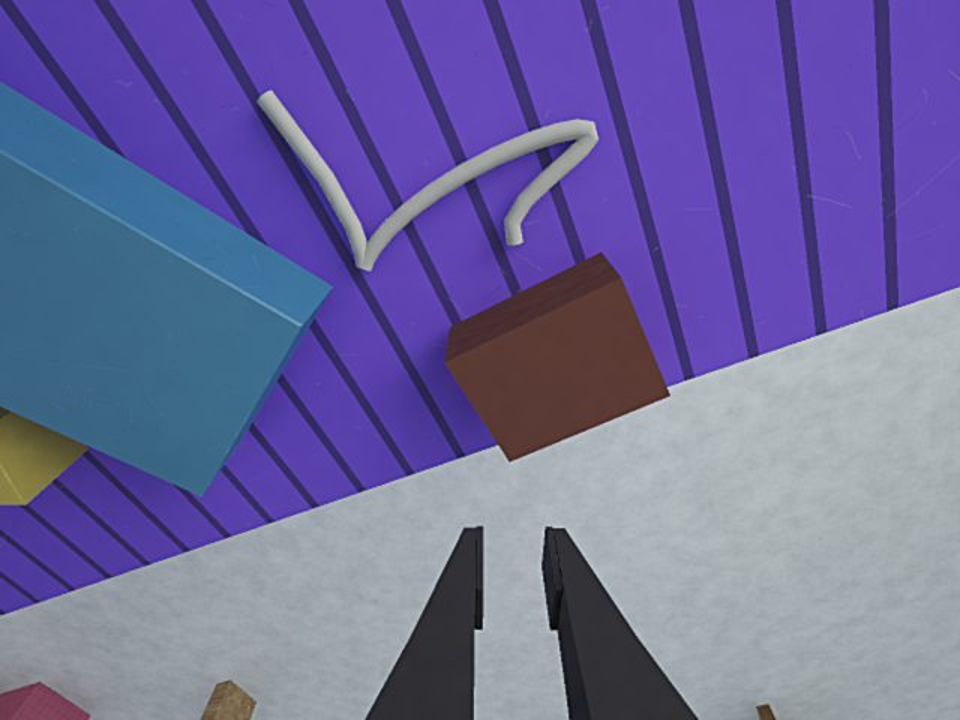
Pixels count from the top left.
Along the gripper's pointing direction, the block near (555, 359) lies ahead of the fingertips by 8 centimetres.
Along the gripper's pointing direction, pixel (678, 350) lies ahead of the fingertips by 11 centimetres.
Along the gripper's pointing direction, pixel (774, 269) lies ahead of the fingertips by 11 centimetres.
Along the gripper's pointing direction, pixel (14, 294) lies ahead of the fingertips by 7 centimetres.
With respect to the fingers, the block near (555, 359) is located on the right.
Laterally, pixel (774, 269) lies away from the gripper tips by 12 centimetres right.
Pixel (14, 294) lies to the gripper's left.
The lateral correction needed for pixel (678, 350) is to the right.
